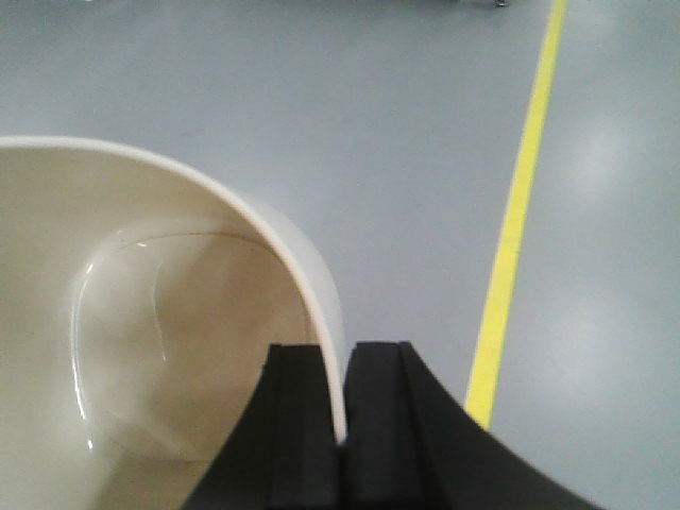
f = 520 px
- how far away is the white bin at x=159, y=319 from the camera in this shot
Tell me briefly.
- Around 0.19 m.
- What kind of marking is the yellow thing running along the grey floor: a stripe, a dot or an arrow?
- Stripe
- Find the depth of the point at x=192, y=37. Tell me briefly.
- Approximately 2.28 m.
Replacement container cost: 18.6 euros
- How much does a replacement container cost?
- A replacement container costs 18.6 euros.
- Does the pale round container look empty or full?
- It looks empty
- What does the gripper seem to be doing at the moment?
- Holding a pale round container
